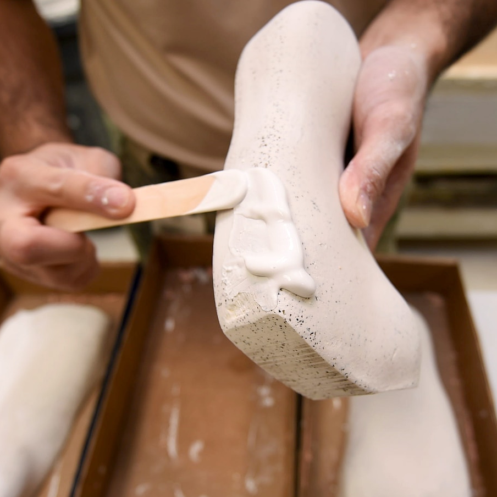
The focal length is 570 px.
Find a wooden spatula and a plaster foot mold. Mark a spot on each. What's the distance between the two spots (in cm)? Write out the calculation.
Wooden spatula: pixel (163, 200), depth: about 33.9 cm
Plaster foot mold: pixel (302, 221), depth: about 30.3 cm
Gap in the image plane: about 8.2 cm
Depth gap = 33.9 - 30.3 = 3.6 cm
Distance = sqrt(gap in the image plane^2 + depth gap^2) = sqrt(8.2^2 + 3.6^2) = 9.0 cm
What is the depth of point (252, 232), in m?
0.294
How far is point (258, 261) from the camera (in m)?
0.282
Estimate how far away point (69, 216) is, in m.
0.377
